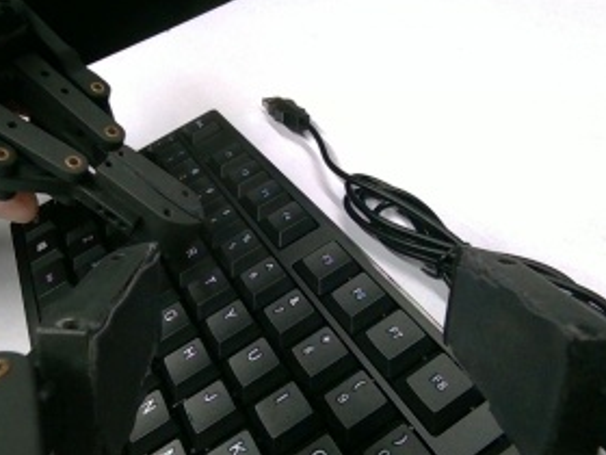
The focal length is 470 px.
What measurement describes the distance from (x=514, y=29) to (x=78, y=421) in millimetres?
324

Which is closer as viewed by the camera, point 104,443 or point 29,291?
point 104,443

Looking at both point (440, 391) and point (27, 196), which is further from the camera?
point (27, 196)

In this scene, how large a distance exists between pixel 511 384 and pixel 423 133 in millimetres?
187

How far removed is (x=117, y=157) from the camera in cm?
17.4

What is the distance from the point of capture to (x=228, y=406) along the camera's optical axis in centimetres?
14.2

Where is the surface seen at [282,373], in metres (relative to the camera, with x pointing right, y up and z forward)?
(-0.007, -0.046, 0.147)

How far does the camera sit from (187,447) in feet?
0.46

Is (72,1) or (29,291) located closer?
(29,291)

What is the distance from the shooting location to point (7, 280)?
0.735 feet

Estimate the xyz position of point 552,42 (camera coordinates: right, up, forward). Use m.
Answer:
(0.142, 0.106, 0.285)

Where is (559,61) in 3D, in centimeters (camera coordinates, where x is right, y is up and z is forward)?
(13.8, 9.0, 27.1)

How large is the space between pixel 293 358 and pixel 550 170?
0.475 feet

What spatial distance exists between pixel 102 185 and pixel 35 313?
71 mm

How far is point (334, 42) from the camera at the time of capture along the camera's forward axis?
33.6 cm

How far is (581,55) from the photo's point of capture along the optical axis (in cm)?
27.2

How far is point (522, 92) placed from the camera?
0.26 m

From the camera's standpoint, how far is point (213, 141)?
24.5 centimetres

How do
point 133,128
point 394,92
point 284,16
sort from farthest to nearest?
point 284,16, point 133,128, point 394,92

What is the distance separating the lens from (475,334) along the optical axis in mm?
90

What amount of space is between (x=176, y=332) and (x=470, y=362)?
0.11 m

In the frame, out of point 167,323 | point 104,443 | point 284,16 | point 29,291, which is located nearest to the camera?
point 104,443

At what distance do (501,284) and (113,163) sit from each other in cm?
14.1
